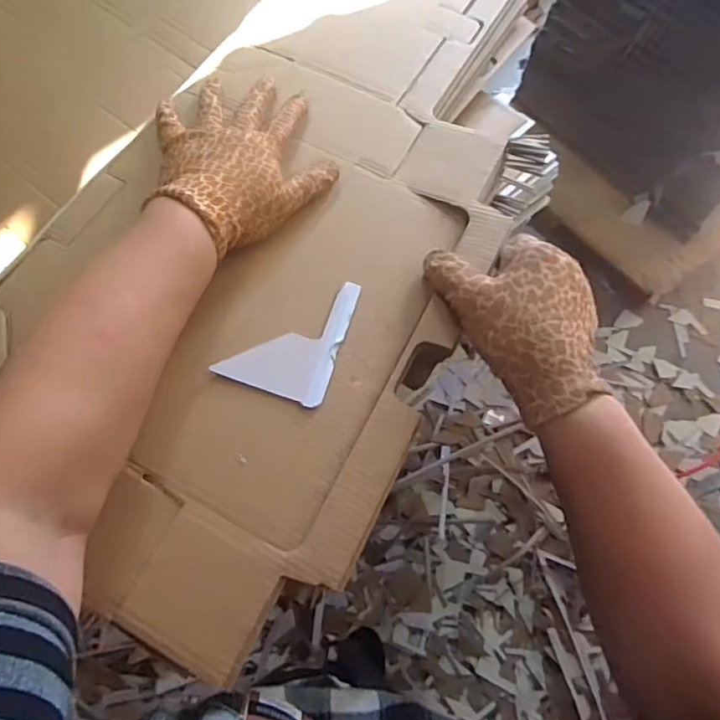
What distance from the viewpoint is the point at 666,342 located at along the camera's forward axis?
5.904ft

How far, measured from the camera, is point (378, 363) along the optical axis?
0.372 meters

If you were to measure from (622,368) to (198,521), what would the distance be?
1.623 m

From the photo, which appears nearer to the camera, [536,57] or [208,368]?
[208,368]

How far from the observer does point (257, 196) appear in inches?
14.37

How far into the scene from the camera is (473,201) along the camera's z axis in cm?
42.2

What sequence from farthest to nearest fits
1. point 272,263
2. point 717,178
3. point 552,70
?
point 552,70, point 717,178, point 272,263

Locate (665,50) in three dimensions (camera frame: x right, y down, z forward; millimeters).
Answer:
(805, -822, 1523)

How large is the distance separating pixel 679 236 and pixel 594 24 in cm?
67.0

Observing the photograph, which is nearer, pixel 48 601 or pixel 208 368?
pixel 48 601

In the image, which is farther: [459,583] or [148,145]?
[459,583]

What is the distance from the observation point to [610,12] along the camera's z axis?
157.1 centimetres

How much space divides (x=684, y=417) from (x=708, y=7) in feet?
3.490

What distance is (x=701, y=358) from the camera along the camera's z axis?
1797 millimetres

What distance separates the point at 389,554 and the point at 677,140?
139.9cm

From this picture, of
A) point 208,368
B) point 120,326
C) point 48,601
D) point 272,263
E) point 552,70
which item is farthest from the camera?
point 552,70

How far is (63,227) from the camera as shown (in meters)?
0.388

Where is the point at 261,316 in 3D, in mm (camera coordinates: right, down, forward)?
(-66, -29, 372)

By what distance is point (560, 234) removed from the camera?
186.2 cm

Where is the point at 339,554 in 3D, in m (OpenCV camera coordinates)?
(-0.012, 0.108, 0.321)

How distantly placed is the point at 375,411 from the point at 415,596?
1150 millimetres

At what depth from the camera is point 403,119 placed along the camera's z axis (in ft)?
1.515

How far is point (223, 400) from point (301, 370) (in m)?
0.053
